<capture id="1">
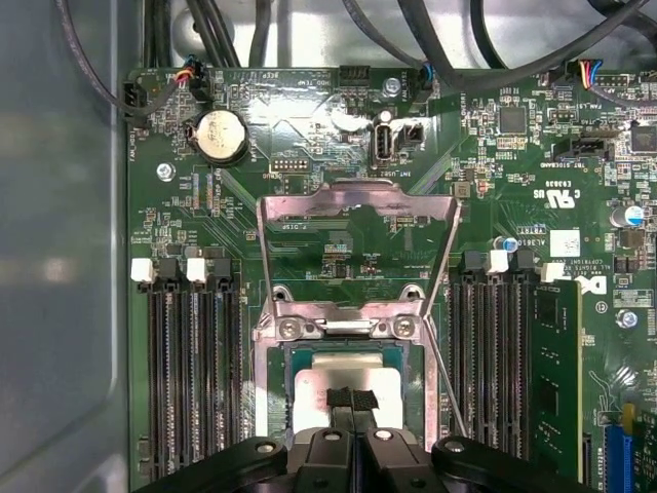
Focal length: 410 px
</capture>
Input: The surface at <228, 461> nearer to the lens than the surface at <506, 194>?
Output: Yes
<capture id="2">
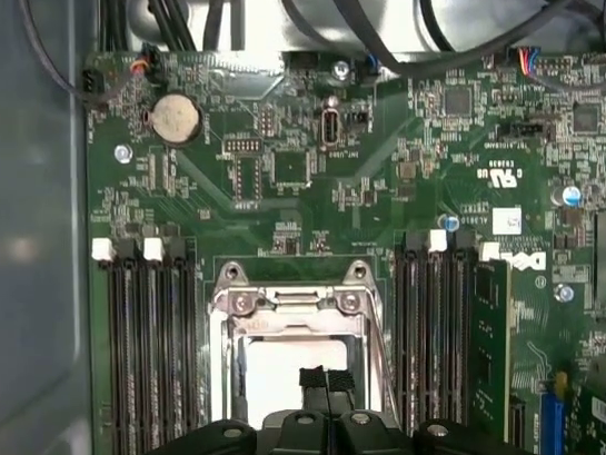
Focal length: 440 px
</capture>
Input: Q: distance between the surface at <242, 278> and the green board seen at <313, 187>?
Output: Roughly 2.0 in
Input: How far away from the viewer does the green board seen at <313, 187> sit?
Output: Roughly 7.7 in
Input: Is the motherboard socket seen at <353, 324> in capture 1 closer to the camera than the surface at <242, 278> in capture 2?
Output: Yes
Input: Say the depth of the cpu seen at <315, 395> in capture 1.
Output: Roughly 6.5 in
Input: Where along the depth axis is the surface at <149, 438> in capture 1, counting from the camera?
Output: Roughly 6.6 in
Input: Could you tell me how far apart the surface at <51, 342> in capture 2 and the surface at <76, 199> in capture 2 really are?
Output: Roughly 2.3 in
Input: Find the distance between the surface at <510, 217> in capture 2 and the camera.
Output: Roughly 7.8 in
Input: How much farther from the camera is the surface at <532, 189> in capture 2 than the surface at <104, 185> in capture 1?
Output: 1.6 in
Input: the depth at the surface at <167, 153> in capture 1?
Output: Roughly 6.7 in
